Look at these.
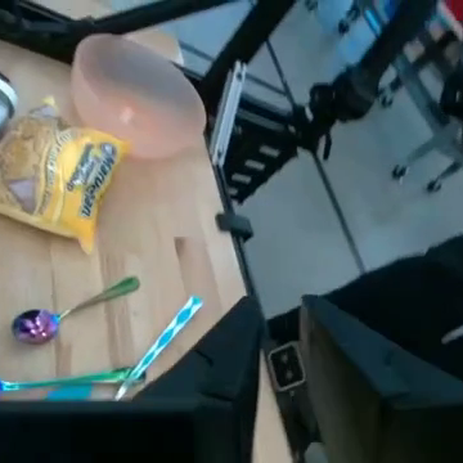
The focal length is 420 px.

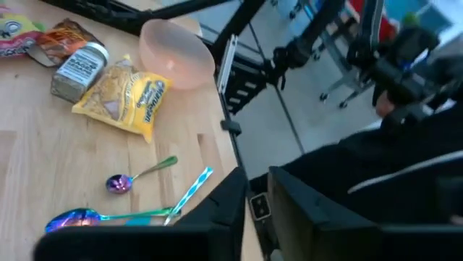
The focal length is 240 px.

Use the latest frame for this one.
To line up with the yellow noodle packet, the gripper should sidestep left.
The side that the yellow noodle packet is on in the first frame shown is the left.
